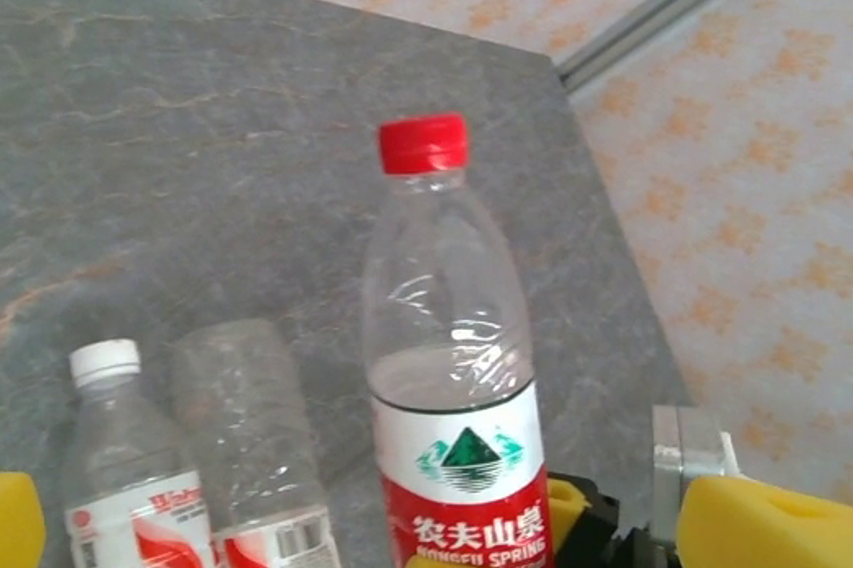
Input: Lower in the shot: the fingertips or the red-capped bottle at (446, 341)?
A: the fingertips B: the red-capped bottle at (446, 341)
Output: A
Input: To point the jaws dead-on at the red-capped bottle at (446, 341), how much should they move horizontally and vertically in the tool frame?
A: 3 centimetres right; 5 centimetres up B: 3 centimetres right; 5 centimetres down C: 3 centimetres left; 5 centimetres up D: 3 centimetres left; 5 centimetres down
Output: B
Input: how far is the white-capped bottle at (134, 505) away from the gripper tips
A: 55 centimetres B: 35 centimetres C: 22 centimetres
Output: C
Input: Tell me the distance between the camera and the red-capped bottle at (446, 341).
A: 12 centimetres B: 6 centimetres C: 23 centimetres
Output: C
